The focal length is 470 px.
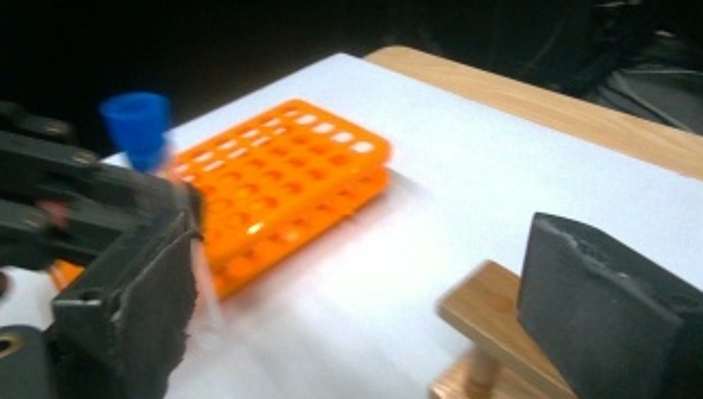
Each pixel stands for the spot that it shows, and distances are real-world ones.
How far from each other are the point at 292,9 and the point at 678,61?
1.460 metres

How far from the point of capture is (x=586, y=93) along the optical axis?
1.693 meters

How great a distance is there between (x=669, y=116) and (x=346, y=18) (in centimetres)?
108.1

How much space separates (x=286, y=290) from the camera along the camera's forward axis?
0.314 m

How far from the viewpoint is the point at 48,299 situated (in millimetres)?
319

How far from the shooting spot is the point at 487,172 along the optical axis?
0.397m

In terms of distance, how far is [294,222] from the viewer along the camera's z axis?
327 mm

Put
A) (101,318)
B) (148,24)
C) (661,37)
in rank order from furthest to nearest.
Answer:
(661,37) → (148,24) → (101,318)

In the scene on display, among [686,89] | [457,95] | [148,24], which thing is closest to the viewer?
[457,95]

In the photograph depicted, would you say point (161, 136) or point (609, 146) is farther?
point (609, 146)

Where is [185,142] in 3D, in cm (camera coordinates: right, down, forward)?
(-17.4, -5.9, 47.5)

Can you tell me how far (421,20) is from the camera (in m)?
1.586

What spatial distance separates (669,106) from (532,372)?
1791 millimetres

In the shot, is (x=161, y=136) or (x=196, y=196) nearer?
(x=161, y=136)

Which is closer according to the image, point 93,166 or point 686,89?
point 93,166

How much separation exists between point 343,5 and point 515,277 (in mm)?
1429

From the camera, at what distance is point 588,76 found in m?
1.641

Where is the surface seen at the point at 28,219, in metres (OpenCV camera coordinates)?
(-0.098, 0.006, 0.132)

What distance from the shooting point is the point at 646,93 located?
1.701 metres

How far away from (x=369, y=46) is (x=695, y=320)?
163.2cm

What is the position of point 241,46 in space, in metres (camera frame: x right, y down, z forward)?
(-0.290, -0.400, 1.209)

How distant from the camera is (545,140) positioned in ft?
1.396

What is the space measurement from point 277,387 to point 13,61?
2.834 feet
